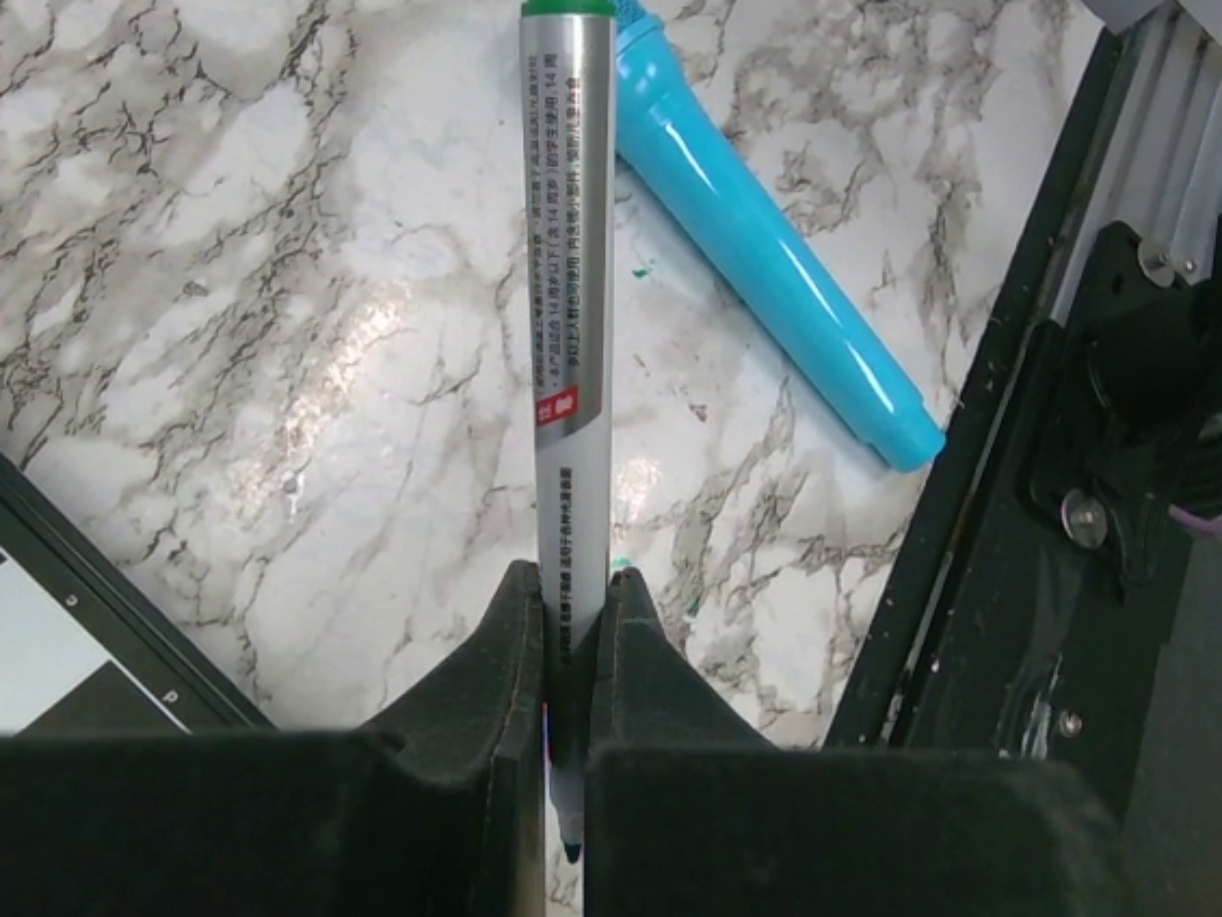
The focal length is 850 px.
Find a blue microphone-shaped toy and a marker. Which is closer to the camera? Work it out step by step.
Blue microphone-shaped toy: pixel (669, 139), depth: about 32.1 cm
Marker: pixel (567, 14), depth: about 8.7 cm
Depths: 8.7 < 32.1
Closer: marker
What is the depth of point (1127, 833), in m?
0.378
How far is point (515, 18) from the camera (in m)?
0.345
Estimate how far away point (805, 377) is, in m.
0.365
